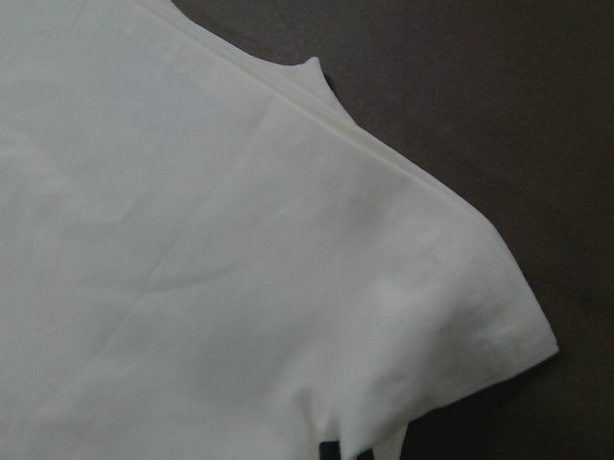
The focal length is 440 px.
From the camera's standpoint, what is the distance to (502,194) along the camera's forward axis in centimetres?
16.6

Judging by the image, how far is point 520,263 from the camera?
0.520 ft

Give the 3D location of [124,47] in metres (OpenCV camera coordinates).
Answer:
(-0.107, -0.106, 0.258)

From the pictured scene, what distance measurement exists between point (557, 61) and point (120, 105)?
21.6 cm

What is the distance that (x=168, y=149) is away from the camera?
0.751 ft

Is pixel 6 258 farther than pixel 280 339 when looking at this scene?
Yes

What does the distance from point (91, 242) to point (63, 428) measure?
90mm

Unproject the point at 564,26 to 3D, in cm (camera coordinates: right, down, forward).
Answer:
(9.9, -7.8, 17.1)

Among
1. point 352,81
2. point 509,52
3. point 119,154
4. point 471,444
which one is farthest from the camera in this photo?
point 119,154

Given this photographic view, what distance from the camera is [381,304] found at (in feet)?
0.552

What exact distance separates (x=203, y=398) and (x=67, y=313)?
0.092 metres

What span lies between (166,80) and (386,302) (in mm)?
168

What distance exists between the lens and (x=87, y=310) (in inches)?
8.76

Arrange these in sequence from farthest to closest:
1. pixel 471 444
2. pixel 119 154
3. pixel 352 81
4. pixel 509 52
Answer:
pixel 119 154
pixel 352 81
pixel 509 52
pixel 471 444

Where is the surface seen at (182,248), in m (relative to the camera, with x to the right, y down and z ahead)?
(-0.060, 0.010, 0.212)

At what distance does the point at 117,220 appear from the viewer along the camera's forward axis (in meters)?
0.231

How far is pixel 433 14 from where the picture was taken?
0.633 feet

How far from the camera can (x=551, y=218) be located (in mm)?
158

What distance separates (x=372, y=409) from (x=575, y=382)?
0.219 ft

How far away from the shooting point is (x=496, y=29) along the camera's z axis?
0.181 metres

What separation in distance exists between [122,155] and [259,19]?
0.337ft

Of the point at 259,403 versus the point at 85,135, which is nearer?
the point at 259,403
